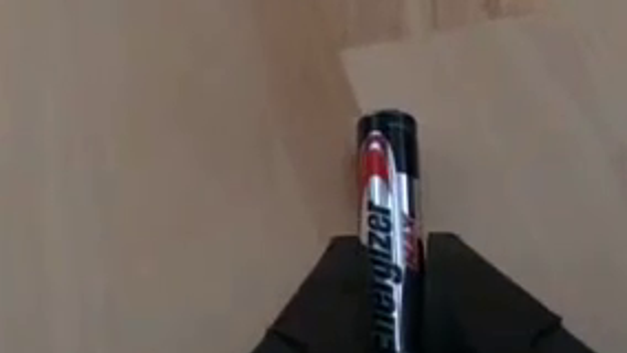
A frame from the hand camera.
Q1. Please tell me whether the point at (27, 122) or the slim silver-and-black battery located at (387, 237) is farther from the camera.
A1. The point at (27, 122).

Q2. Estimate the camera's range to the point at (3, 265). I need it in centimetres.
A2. 11.2 cm.

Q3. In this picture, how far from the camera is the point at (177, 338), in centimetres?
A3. 10.8 cm.

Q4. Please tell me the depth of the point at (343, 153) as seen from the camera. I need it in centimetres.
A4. 12.4 cm.

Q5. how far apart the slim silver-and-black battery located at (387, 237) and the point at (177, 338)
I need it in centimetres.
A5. 3.5 cm.

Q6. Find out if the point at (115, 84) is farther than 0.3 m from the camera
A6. No.

